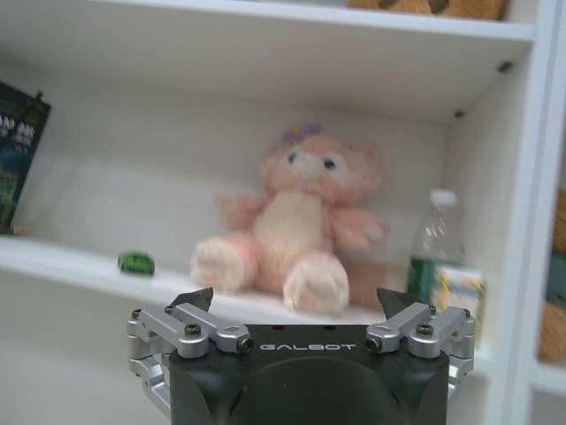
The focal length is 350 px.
depth separation point <297, 159> to point <20, 119> (inches) = 5.2
point <329, 173> distance from lens (inches) = 19.7
point <525, 317> z-depth (inches) = 13.2
depth reading for point <480, 269> (inches) = 15.4
larger camera distance point <263, 206> or point <214, 167> = point <214, 167>
estimated 3D distance, point <329, 173> to point <525, 317> (inches) = 11.2
range point <297, 159> to point <480, 269> (inches) = 10.7
